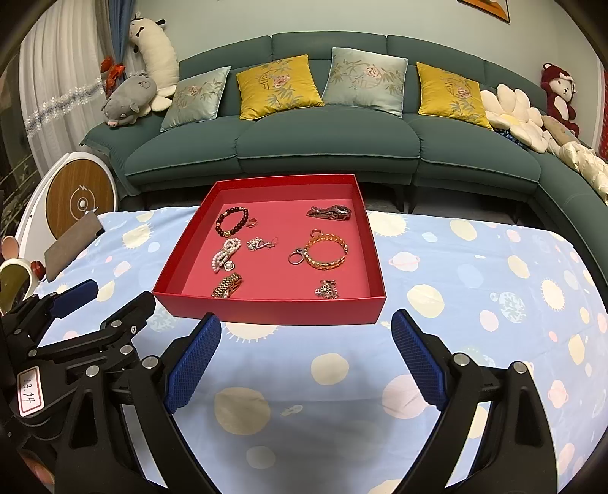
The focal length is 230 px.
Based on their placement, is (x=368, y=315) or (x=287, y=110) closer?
(x=368, y=315)

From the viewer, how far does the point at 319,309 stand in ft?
0.677

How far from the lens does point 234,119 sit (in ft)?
3.332

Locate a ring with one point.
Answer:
(295, 258)

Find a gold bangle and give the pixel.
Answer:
[326,252]

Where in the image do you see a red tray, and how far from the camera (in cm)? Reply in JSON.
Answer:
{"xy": [274, 312], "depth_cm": 21.4}

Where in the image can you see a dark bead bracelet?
(232, 222)

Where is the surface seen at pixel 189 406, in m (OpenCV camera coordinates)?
(-0.111, 0.155, 0.167)

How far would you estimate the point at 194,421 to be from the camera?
0.513 ft

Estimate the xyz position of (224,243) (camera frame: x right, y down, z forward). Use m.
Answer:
(-0.120, -0.005, 0.335)

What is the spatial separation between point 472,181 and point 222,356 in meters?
1.012

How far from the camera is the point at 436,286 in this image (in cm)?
25.1

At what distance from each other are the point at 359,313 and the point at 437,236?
7.79 inches

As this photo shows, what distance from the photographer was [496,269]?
0.839ft

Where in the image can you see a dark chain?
(330, 213)

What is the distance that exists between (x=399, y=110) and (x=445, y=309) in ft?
3.574

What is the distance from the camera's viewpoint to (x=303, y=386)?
18.5cm

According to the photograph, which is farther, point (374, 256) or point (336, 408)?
point (374, 256)

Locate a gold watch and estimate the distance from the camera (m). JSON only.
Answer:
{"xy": [227, 285], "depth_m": 0.258}

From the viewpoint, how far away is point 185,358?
7.0cm

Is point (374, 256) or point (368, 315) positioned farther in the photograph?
point (374, 256)

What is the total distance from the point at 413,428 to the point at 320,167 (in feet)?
2.709

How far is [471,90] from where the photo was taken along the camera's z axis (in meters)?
0.812
